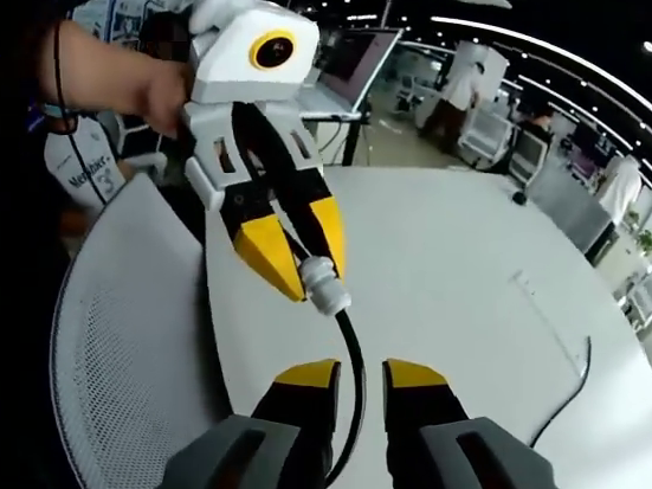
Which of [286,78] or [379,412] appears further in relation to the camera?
[379,412]

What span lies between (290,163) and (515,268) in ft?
1.864

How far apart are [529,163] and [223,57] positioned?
104.75 inches

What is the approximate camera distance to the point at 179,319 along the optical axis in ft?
0.875

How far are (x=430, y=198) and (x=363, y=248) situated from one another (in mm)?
294

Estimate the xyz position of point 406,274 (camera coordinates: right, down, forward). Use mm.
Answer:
(134, 50, 402)

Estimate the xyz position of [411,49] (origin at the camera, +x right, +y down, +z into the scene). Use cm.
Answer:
(168.9, -417.7, 391.3)

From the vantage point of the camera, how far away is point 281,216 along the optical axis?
0.456 m

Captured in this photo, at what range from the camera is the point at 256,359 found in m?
0.267

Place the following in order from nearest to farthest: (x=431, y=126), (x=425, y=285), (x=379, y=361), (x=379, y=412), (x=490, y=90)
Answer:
(x=379, y=412) < (x=379, y=361) < (x=425, y=285) < (x=431, y=126) < (x=490, y=90)

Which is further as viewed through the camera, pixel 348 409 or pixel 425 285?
pixel 425 285

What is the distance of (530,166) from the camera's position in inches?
67.78

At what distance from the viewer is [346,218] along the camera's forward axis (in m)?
0.481

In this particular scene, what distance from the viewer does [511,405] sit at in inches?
9.33

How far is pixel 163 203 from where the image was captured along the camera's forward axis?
29.7cm

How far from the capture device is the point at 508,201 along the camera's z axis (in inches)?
28.79

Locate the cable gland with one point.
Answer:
(324, 284)

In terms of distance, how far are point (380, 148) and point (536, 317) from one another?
2611 mm
